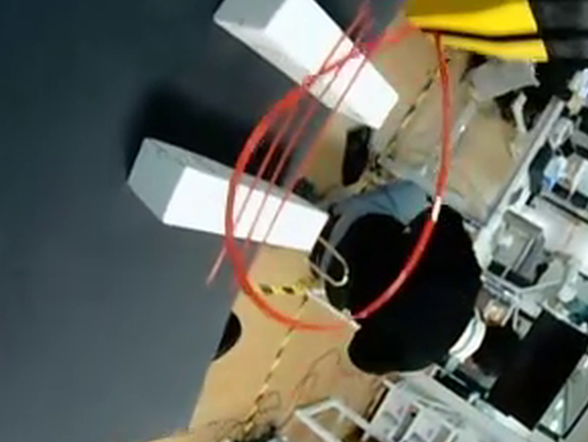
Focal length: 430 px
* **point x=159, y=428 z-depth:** 74.2 cm.
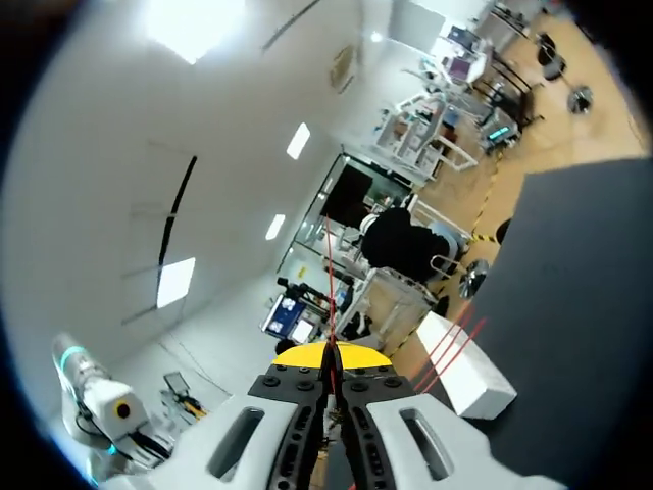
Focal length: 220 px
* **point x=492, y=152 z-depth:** 189.6 cm.
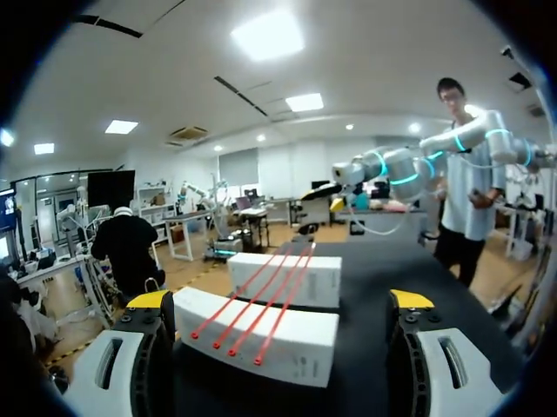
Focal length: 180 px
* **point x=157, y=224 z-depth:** 367.0 cm.
